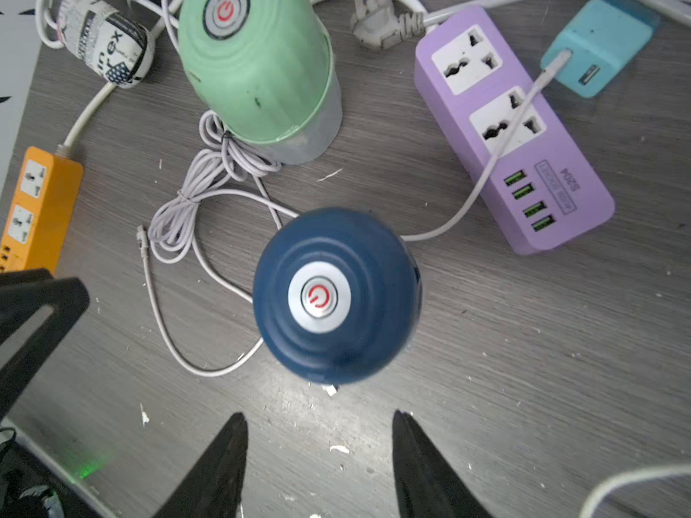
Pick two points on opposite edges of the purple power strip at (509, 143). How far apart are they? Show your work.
Actual size ≈ 15.5 cm
Edge pixels: (435, 30), (572, 238)
Size in pixels = √((572 - 435)² + (238 - 30)²) = 249 px
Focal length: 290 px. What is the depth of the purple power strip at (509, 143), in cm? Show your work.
Distance from the camera = focal length · actual size / size in pixels = 290 · 15.5 / 249 = 18.1 cm
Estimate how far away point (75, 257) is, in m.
0.341
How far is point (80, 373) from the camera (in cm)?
32.9
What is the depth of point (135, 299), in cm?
31.1
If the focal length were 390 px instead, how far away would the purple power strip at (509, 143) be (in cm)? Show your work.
Distance from the camera = focal length · actual size / size in pixels = 390 · 15.5 / 249 = 24.3 cm
